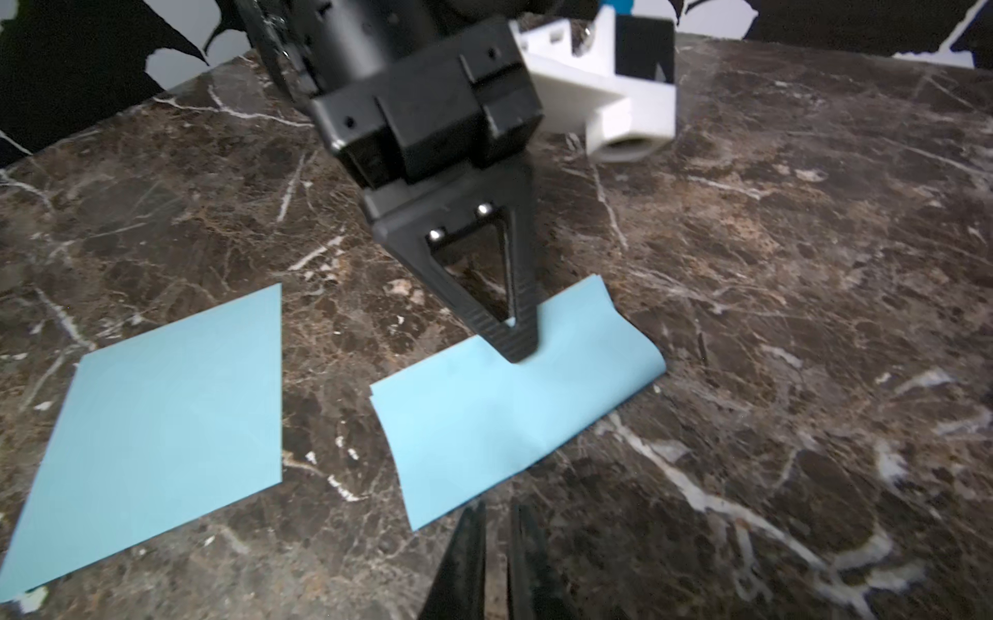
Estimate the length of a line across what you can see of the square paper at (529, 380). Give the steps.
Real size ≈ 12.2 cm
Opposite edges: (394, 457), (631, 324)
Apparent size = √((631 − 394)² + (457 − 324)²) = 272 px
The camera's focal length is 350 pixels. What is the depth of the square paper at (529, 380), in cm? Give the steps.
Distance from the camera = focal length × real size ÷ apparent size = 350 × 12.2 ÷ 272 = 15.7 cm
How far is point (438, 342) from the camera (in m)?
0.181
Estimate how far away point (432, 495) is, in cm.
14.0
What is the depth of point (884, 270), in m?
0.173
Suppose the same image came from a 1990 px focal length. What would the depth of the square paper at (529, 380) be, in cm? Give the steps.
Distance from the camera = focal length × real size ÷ apparent size = 1990 × 12.2 ÷ 272 = 89.3 cm
